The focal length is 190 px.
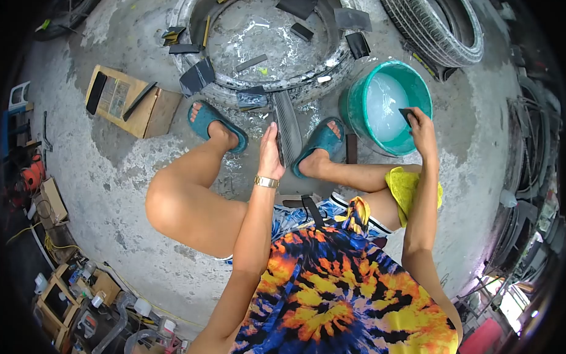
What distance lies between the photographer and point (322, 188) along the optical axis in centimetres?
77.4

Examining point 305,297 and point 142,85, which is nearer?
point 305,297

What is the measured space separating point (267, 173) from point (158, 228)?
245 millimetres

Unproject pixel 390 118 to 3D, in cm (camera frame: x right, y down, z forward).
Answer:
(36.4, -19.6, 54.3)

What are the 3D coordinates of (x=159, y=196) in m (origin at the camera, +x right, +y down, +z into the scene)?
(-0.196, 0.032, 0.251)

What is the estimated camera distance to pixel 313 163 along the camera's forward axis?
2.059 ft

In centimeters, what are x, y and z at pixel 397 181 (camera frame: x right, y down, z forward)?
(28.8, 1.2, 41.1)

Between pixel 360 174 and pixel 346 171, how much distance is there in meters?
0.05

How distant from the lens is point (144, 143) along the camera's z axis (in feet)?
2.11

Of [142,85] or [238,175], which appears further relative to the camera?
[238,175]

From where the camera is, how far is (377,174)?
19.05 inches

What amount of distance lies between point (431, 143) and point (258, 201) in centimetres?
40.1

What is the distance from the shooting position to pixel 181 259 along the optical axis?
0.85 m

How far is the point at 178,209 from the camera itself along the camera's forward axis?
26.3 centimetres

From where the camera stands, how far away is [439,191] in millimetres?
360

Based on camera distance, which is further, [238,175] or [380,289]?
[238,175]

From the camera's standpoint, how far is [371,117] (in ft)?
1.83

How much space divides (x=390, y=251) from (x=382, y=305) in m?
0.86

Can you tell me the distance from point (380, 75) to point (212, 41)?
0.62 meters

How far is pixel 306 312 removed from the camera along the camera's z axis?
22.1 centimetres

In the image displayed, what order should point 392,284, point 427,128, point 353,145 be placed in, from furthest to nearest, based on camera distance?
point 353,145
point 427,128
point 392,284

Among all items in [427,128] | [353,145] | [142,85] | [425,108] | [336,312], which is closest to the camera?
[336,312]

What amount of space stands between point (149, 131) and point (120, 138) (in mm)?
321
